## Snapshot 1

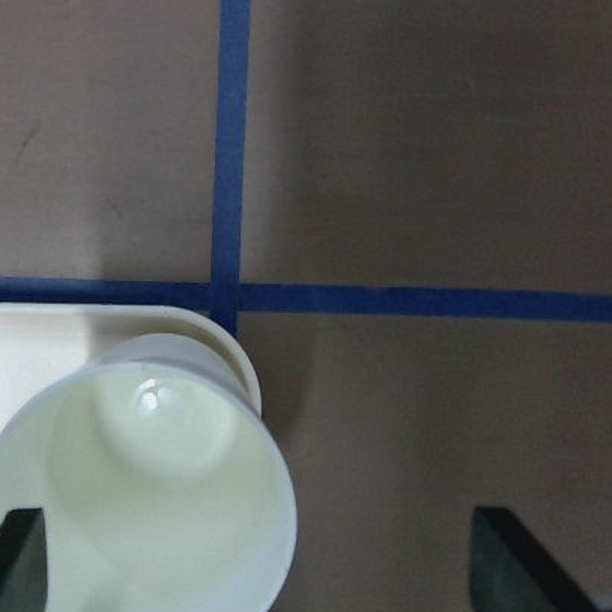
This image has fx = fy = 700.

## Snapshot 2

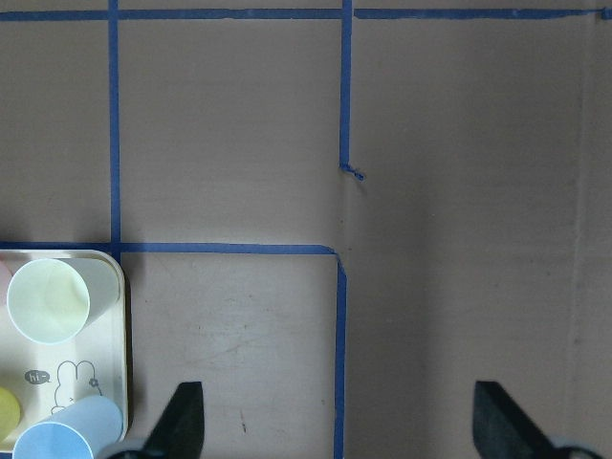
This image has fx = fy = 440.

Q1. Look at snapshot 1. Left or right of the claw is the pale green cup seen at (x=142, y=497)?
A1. Should be left.

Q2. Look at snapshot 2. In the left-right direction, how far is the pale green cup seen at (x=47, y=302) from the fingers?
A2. About 275 mm left, I think.

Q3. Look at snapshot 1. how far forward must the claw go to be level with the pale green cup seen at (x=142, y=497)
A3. Estimated 84 mm.

